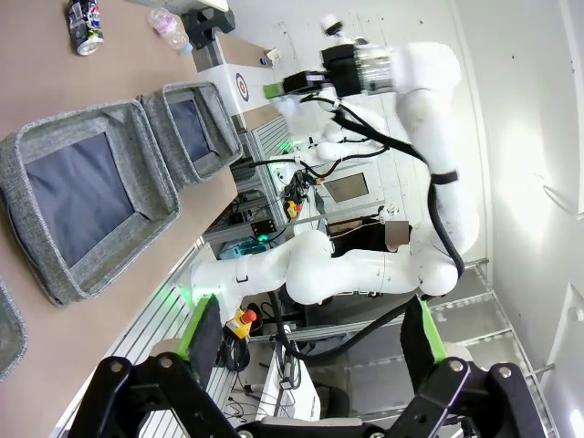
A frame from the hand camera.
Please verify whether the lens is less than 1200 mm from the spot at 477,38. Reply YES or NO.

NO.

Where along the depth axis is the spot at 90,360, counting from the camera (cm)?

38.0 cm.

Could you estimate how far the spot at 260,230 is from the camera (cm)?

210.0 cm.

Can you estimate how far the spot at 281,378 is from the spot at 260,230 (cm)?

114.3 cm.

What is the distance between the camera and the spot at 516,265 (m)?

2.797 m.

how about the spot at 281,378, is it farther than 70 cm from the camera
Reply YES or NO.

YES.

